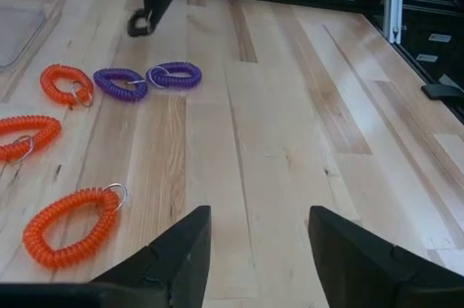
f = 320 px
From the wrist camera's view, on which side of the gripper, left or right, could another object sit while sharing the orange keychain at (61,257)'s side?
=> left
If an ultrasonic sensor beside the lens pinged both, which echo would return last: the purple coil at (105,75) or the orange keychain?
=> the purple coil
Turning the image 90 degrees clockwise, in which half would the orange keychain land, bottom or top?
=> top
